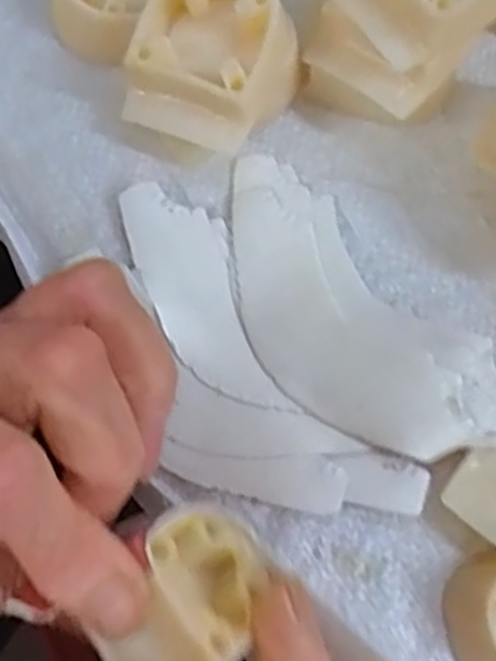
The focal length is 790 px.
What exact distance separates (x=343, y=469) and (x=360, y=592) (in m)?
0.038

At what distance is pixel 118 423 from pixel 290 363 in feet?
0.343

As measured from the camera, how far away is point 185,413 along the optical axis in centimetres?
26.0

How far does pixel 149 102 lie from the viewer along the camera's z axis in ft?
0.869

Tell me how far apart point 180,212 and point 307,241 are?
0.149ft

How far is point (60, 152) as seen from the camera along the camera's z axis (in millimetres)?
284

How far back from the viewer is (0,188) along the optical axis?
0.282 metres

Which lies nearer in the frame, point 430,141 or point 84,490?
point 84,490

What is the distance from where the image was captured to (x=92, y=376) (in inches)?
6.09

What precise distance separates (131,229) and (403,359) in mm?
101

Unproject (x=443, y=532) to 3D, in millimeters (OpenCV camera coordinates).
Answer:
(61, 63, 254)

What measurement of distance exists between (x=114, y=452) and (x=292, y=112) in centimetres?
17.8

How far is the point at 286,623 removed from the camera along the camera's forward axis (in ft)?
0.533

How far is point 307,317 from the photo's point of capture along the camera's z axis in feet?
0.854

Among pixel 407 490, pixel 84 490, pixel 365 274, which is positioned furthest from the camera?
pixel 365 274

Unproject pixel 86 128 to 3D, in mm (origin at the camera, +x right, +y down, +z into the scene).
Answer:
(-59, -75, 287)

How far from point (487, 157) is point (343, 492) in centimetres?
13.4

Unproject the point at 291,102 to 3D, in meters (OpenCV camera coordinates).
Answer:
(0.016, -0.086, 0.295)

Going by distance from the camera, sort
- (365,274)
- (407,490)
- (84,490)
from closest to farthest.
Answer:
(84,490) → (407,490) → (365,274)

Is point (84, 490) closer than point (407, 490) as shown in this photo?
Yes

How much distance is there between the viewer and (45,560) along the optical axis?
0.146 meters

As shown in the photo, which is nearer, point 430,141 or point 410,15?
point 410,15

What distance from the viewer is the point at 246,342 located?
261 millimetres
